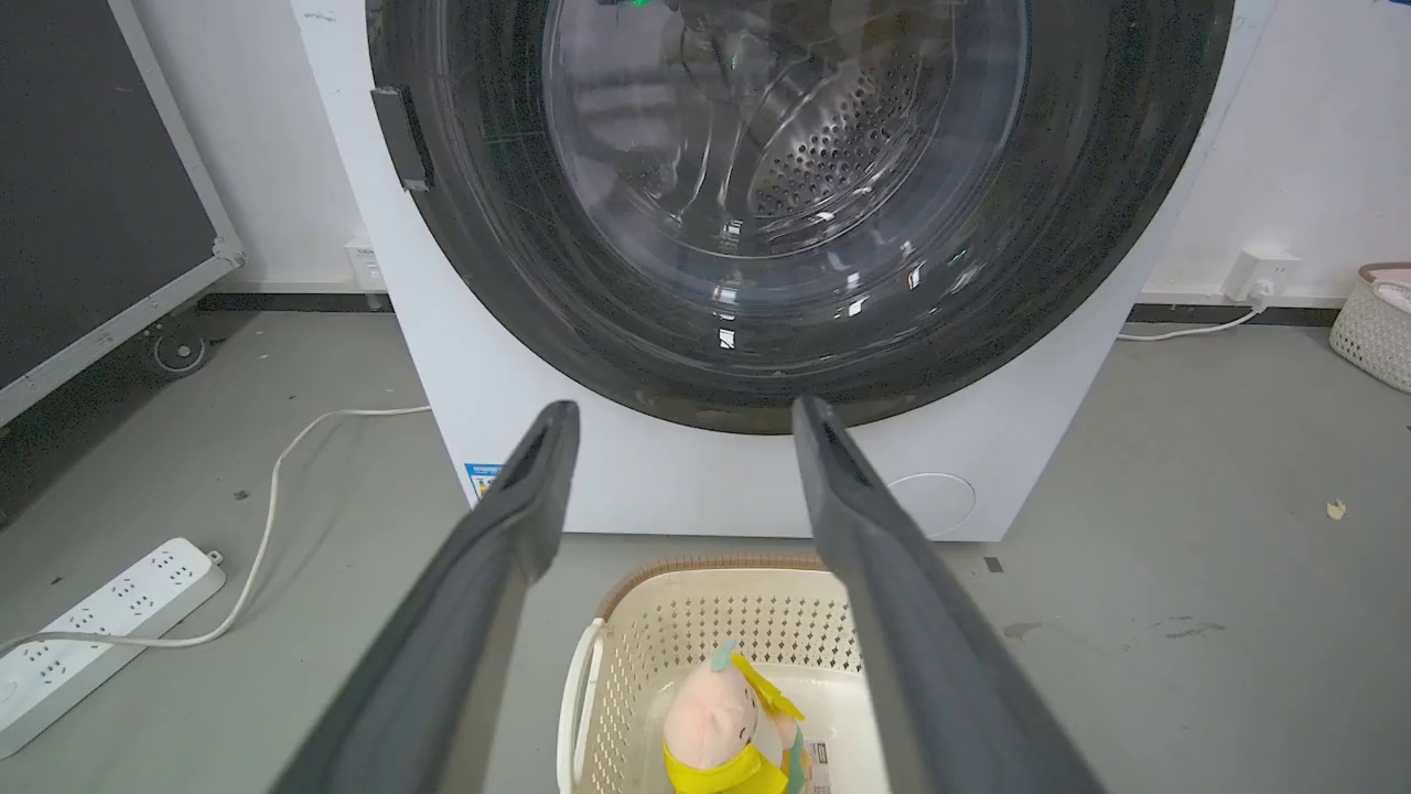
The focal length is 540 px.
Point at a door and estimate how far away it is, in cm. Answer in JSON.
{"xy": [529, 277], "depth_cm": 39.0}
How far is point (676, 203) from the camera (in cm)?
41.8
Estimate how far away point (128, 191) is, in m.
0.779
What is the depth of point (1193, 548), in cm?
62.7
